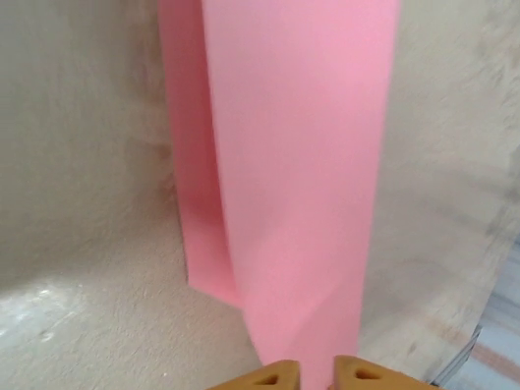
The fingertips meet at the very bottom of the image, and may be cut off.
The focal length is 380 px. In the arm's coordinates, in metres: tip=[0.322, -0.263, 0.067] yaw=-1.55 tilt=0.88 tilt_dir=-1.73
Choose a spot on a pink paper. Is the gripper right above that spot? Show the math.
Pink paper: at (300, 68)
Where the gripper would land: (187, 280)
Gap right in the picture: about 0.050 m
Gap up in the picture: about 0.057 m
Picture right, in the arm's axes = (cos(yaw), sin(yaw)) = (cos(-1.55), sin(-1.55)) = (0.021, -1.000)
Picture up, in the arm's axes = (-sin(yaw), cos(yaw)) = (1.000, 0.021)
Move = gap right * picture right + gap up * picture up = 0.050 * (0.021, -1.000) + 0.057 * (1.000, 0.021) = (0.058, -0.049) m
New position = tip + move = (0.322, -0.263) + (0.058, -0.049) = (0.380, -0.312) m
Length of the move = sqrt(0.058^2 + (-0.049)^2) = 0.076 m
Lined up (within 0.02 m)? 0.076 >= 0.02, so no
